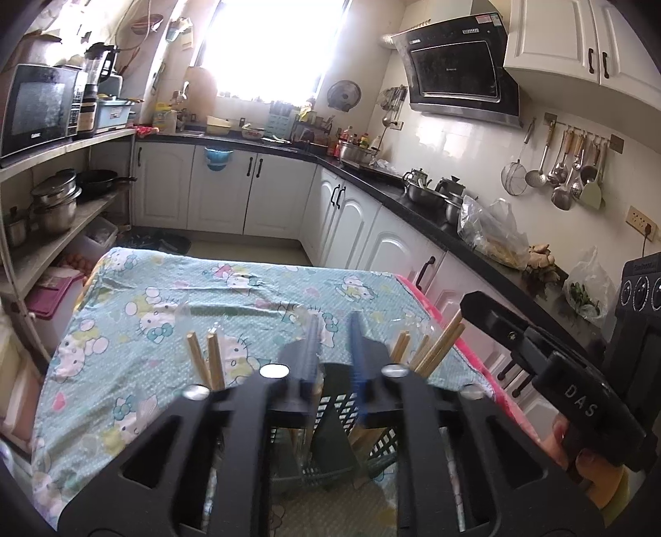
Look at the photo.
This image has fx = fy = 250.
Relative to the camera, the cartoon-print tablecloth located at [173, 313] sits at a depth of 36.5 centimeters.
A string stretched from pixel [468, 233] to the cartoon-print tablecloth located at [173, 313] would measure 70.2 centimeters.
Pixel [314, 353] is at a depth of 9.0 centimeters.
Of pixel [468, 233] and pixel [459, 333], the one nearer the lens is pixel [459, 333].
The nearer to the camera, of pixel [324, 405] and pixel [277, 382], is pixel [277, 382].
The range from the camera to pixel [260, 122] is 180.7 centimeters.
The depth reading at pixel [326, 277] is 61.5 centimeters.
